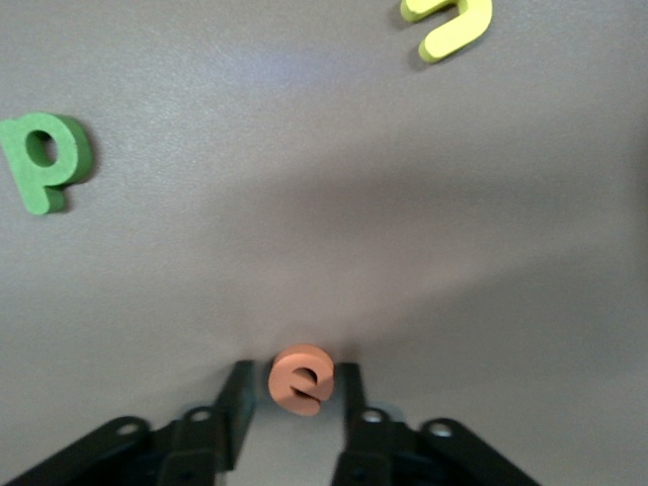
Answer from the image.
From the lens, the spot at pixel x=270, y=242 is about 5.7 in away.
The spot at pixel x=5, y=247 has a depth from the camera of 5.7 in.
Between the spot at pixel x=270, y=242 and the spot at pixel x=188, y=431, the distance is 2.6 in.
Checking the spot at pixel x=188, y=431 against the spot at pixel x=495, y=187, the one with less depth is the spot at pixel x=188, y=431.
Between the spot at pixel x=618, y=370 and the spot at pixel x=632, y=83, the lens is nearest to the spot at pixel x=632, y=83.
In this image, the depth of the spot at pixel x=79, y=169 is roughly 5.3 in.
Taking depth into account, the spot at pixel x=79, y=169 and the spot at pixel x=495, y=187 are 5.8 in apart.
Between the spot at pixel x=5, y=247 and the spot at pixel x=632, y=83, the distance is 9.1 in.
